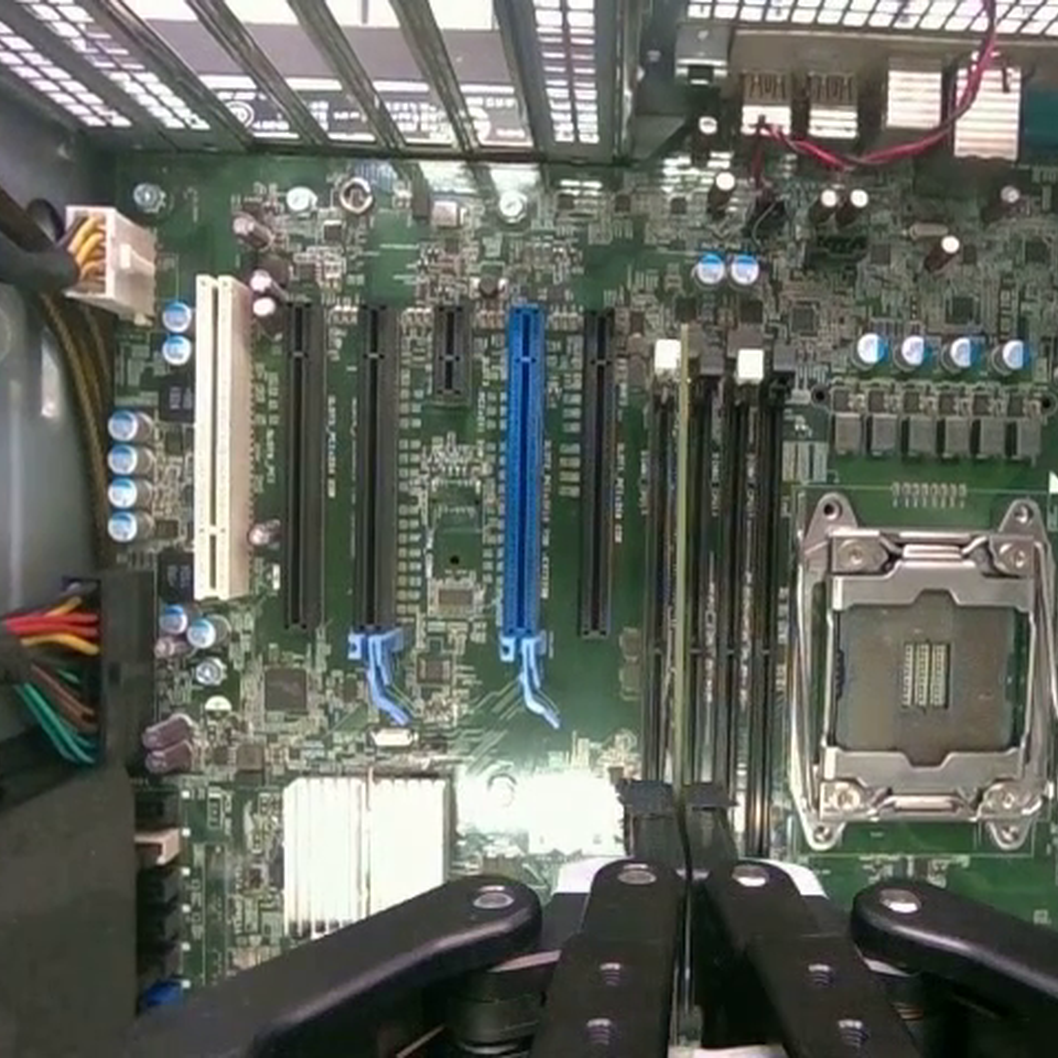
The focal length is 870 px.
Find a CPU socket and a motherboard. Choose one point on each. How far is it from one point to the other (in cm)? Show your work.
CPU socket: pixel (922, 666), depth: about 25.0 cm
Motherboard: pixel (556, 479), depth: about 24.7 cm
Difference in the image plane: about 11.8 cm
Depth difference = 25.0 - 24.7 = 0.3 cm
Straight-line distance = sqrt(difference in the image plane^2 + depth difference^2) = sqrt(11.8^2 + 0.3^2) = 11.8 cm
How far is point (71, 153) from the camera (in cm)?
23.1
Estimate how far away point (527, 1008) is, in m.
0.10
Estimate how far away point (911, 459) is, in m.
0.25
